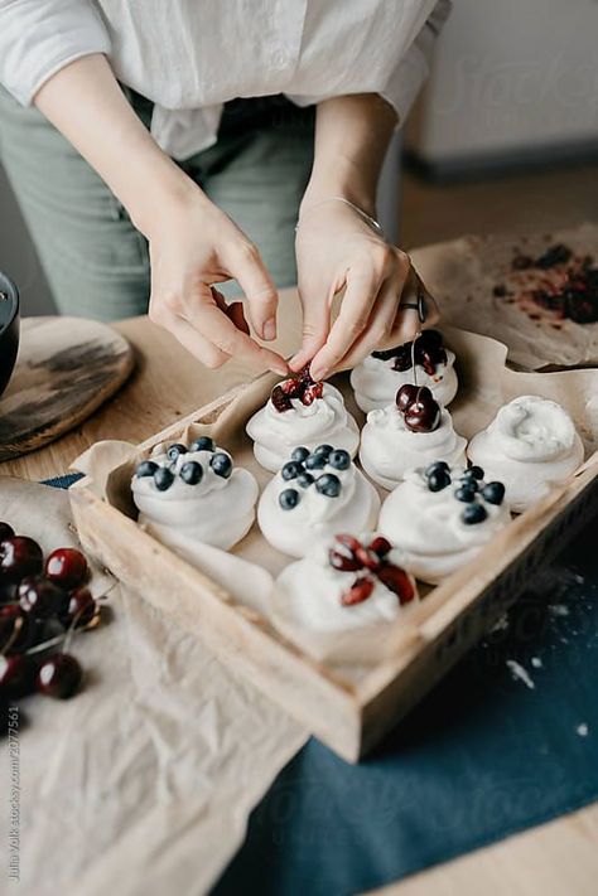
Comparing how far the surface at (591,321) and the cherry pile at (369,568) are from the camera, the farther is the surface at (591,321).
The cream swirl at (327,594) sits 748 mm from the camera.
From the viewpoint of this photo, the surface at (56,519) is 856 mm away.
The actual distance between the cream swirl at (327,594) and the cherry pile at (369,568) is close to 28 mm.
